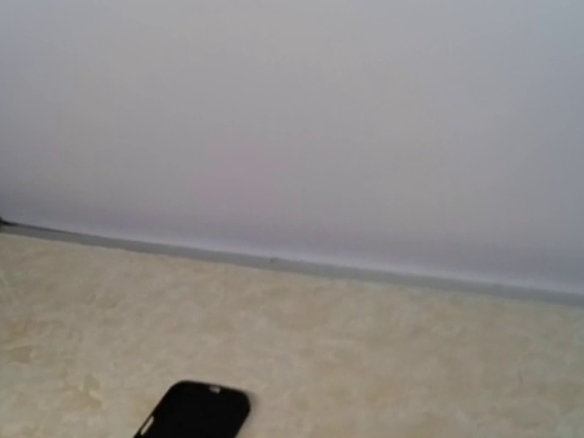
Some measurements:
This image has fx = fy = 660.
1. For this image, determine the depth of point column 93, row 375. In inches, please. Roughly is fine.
~23 in
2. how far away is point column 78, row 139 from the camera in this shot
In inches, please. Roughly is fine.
~31 in
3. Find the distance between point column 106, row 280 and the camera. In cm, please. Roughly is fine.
~73 cm
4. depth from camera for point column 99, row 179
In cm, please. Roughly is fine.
~80 cm
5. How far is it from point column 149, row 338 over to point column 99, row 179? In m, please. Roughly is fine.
~0.26 m
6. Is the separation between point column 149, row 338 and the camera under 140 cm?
Yes
